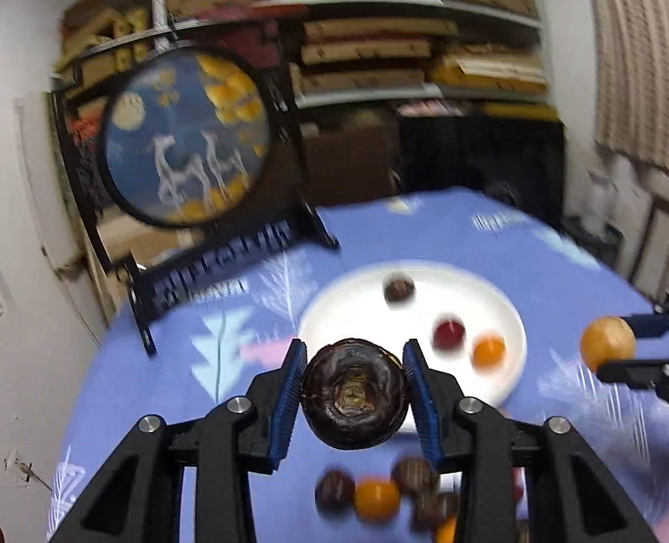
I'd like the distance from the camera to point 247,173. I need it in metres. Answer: 0.487 metres
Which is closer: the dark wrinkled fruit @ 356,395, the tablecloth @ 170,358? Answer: the dark wrinkled fruit
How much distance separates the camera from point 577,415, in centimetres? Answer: 20.8 centimetres
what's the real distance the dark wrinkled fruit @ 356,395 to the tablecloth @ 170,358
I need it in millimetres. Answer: 373 millimetres
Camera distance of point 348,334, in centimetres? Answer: 36.7 centimetres
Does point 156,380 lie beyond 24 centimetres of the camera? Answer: yep
